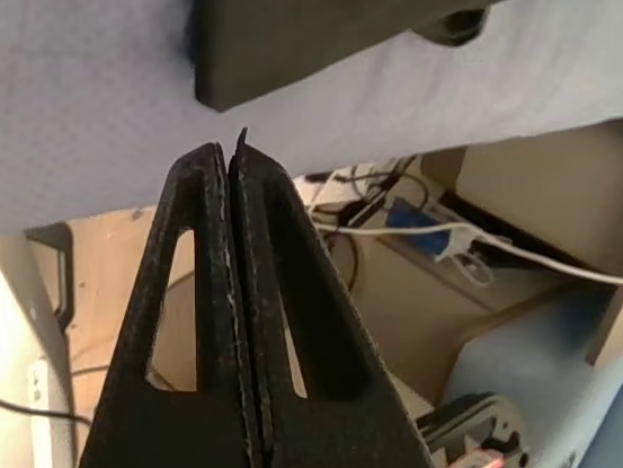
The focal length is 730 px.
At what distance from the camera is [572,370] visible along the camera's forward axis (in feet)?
4.371

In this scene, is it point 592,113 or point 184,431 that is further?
point 592,113

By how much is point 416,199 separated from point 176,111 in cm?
123.5

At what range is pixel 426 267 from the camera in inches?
59.58

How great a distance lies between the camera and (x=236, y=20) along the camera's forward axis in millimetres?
309

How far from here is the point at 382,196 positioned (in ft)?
5.044

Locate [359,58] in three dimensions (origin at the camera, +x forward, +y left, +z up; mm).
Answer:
(428, -26, 101)

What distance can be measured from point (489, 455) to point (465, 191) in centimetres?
104.0

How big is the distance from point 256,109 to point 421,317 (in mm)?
1135

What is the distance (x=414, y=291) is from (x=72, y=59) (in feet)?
4.134

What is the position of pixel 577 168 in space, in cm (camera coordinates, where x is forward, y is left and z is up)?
(131.7, -42.7, 11.0)

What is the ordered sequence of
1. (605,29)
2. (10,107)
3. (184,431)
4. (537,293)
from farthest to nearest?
(537,293) > (605,29) > (10,107) > (184,431)

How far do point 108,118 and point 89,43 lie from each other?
4.0 centimetres

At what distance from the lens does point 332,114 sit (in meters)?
0.441

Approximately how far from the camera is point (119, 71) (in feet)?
1.020

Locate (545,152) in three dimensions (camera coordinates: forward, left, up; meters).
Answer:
(1.364, -0.392, 0.142)

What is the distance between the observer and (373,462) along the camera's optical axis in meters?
0.076

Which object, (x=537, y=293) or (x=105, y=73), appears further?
(x=537, y=293)

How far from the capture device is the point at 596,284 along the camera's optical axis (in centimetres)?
134.9

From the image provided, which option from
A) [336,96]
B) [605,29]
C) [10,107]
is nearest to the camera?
[10,107]

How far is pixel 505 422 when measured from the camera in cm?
54.0

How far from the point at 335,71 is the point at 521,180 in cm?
104.9

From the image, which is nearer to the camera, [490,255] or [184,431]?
[184,431]
